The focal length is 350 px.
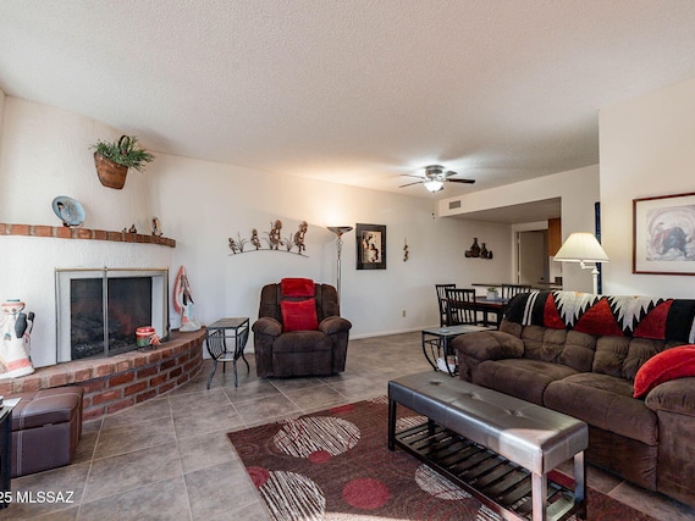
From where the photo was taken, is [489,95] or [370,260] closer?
[489,95]

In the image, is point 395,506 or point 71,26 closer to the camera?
point 395,506

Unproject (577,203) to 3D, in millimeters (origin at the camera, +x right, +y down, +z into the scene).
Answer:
(3091, -770, 4641)

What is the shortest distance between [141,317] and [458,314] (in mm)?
4081

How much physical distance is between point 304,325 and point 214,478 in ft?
7.02

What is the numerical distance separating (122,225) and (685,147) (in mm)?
4796

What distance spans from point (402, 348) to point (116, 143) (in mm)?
4182

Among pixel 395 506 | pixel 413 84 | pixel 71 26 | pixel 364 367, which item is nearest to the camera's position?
pixel 395 506

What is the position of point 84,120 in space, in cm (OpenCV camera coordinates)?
(-232, -124, 319)

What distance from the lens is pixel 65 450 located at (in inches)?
83.5

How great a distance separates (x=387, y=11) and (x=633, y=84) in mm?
2041

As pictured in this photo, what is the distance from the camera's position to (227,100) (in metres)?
2.88

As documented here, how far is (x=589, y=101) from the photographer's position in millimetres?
2823

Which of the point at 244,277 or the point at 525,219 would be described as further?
the point at 525,219

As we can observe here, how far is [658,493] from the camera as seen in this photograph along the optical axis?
1766 millimetres

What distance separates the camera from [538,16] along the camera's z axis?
6.07 feet

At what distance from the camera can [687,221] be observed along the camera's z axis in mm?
2495

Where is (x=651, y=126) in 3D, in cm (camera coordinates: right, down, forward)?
(239, -105, 269)

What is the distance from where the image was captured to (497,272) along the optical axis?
7694 millimetres

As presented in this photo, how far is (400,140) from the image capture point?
3717 millimetres

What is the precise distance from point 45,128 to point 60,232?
2.91ft

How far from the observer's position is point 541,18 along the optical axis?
6.14ft

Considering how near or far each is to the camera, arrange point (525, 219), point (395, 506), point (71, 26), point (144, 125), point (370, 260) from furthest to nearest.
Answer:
point (525, 219), point (370, 260), point (144, 125), point (71, 26), point (395, 506)
